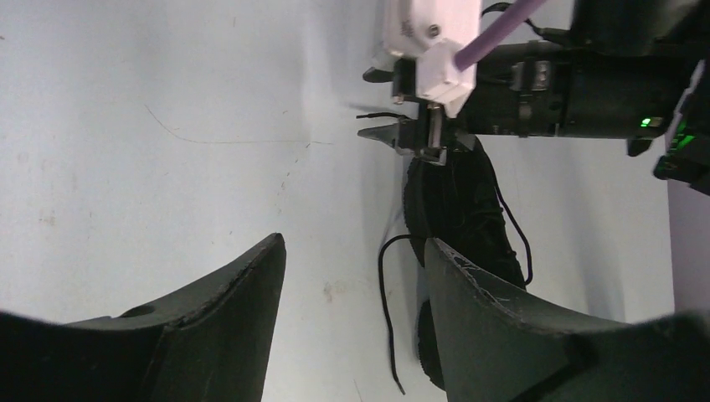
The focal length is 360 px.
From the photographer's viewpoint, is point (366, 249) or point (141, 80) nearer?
point (141, 80)

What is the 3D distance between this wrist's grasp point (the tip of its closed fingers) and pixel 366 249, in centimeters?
22.8

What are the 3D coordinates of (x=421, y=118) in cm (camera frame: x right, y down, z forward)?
(3.7, -4.8, 20.9)

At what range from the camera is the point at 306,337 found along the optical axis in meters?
0.34

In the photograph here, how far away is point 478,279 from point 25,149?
313mm

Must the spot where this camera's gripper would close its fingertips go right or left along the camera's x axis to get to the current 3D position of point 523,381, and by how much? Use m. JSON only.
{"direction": "right", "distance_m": 0.031}

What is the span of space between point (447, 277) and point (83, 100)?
0.30 metres

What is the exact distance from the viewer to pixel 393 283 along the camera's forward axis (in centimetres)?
38.9

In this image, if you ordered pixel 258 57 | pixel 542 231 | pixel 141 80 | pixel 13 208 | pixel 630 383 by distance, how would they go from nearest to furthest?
pixel 630 383, pixel 13 208, pixel 141 80, pixel 258 57, pixel 542 231

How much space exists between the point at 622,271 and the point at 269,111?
63.1 cm

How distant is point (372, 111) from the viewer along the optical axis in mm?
387

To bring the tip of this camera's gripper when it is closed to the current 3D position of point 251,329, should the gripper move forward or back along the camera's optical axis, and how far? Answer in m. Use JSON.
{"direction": "back", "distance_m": 0.044}

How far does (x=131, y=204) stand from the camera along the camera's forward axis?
11.00 inches

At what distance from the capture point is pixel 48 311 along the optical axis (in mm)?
252

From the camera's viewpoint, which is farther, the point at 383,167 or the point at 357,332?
the point at 383,167

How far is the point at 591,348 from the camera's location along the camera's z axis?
0.153 ft

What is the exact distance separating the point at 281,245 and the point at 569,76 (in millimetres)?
178

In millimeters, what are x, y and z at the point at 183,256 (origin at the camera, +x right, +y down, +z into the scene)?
(-143, 45, 295)

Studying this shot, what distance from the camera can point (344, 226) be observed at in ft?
1.20

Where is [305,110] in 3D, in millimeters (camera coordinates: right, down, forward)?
(-51, -89, 351)

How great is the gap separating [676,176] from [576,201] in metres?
0.41

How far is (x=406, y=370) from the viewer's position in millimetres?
392

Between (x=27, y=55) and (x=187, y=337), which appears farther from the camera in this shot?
(x=27, y=55)

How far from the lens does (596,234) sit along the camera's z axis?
57.4 cm

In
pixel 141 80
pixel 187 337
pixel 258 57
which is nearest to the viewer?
pixel 187 337

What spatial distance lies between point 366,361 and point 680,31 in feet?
1.14

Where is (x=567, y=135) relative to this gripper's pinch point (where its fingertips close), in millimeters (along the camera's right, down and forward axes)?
(129, -58, 66)
